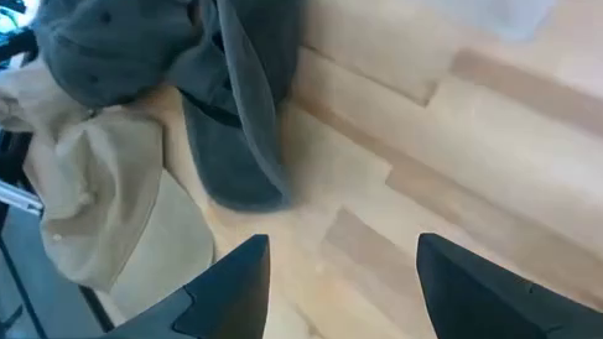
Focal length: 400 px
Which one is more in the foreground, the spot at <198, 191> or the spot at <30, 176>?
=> spot at <198, 191>
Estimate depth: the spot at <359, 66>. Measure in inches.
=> 11.7
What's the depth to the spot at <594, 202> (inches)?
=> 7.9
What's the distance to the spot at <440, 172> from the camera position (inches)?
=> 9.9
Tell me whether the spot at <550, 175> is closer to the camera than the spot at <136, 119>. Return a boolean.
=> true
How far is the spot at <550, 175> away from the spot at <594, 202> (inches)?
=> 1.0
